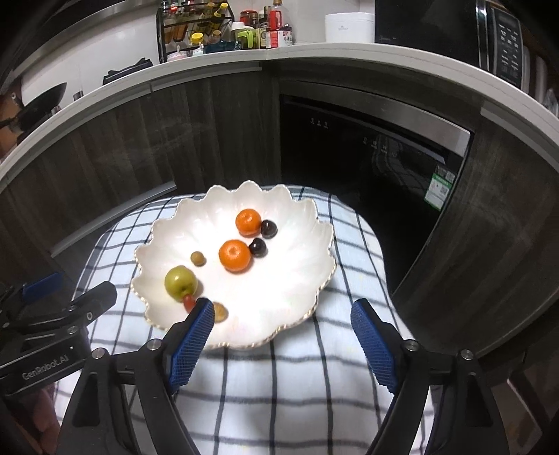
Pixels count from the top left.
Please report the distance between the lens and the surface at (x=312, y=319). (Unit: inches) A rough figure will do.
10 inches

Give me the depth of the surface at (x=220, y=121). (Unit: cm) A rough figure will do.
60 centimetres

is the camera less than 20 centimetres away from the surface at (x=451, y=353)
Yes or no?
No

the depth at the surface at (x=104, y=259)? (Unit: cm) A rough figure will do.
33 centimetres

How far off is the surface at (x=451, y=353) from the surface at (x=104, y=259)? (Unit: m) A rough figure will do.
0.88 metres

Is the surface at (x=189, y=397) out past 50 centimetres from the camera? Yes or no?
No

